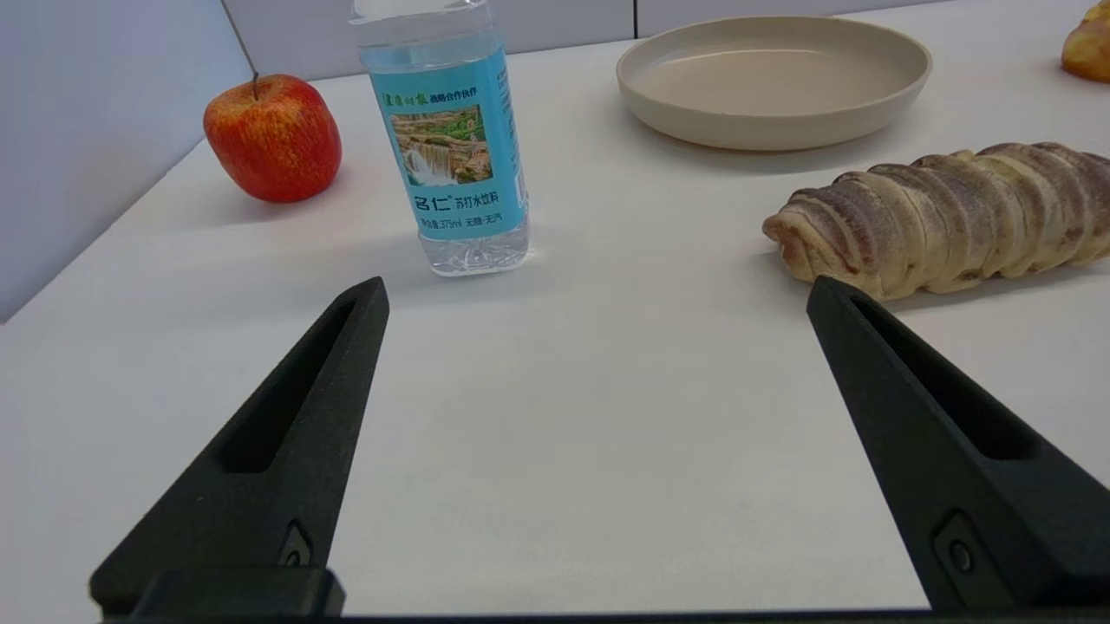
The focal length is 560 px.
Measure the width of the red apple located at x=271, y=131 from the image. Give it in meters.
approx. 0.075m
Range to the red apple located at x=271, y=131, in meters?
approx. 0.343m
